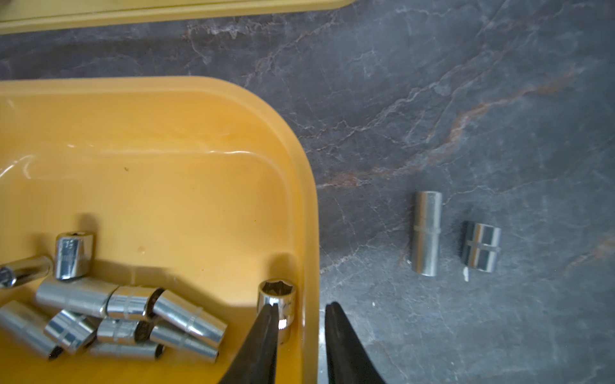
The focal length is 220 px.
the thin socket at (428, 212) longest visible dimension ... 0.047 meters.
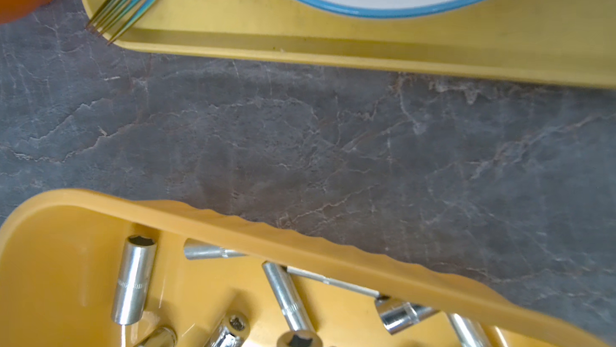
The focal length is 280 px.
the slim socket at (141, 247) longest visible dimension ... 0.050 meters.
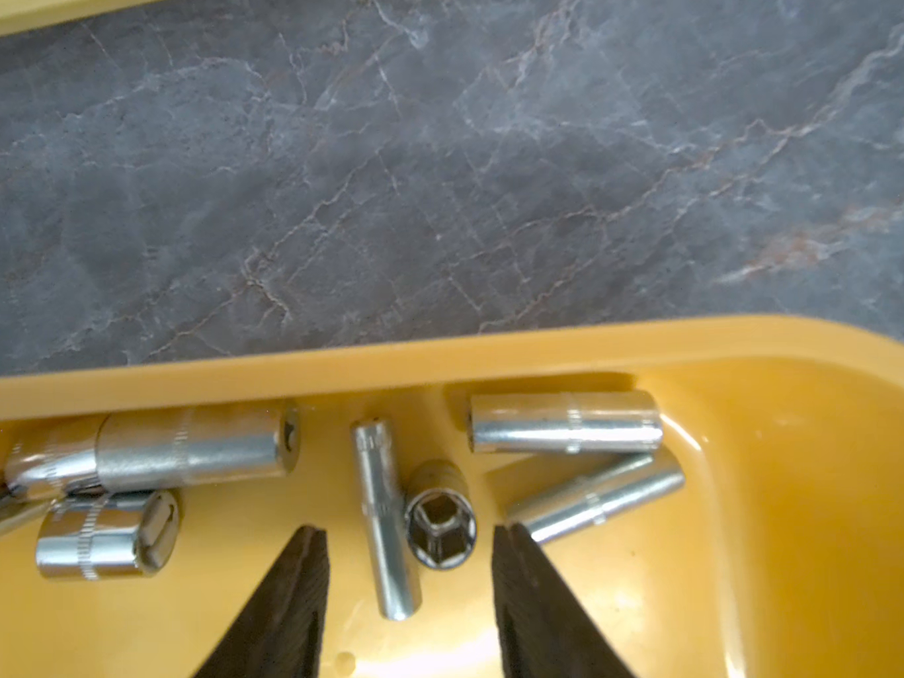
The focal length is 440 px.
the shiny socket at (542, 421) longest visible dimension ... 0.049 meters.
